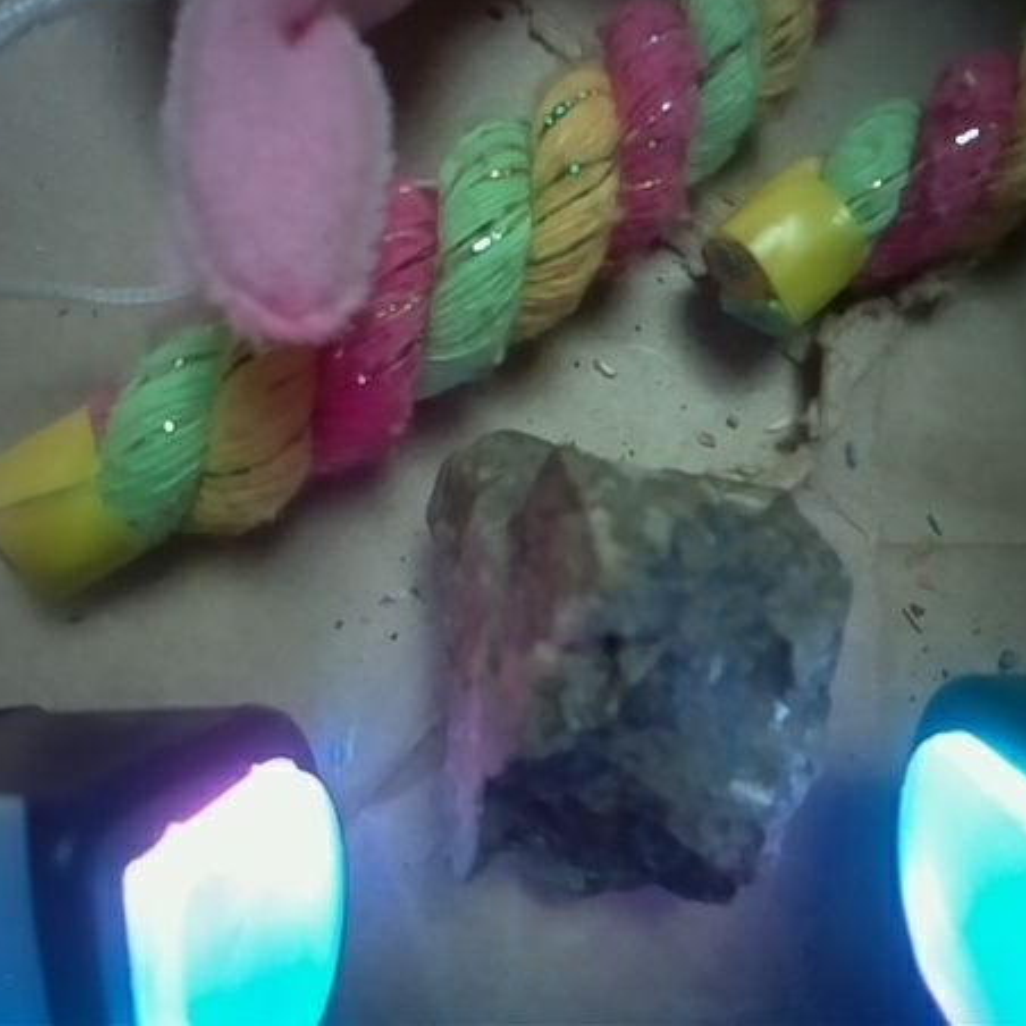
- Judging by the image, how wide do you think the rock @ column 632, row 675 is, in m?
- 0.030 m.
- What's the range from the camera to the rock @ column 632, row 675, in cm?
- 4.7 cm.
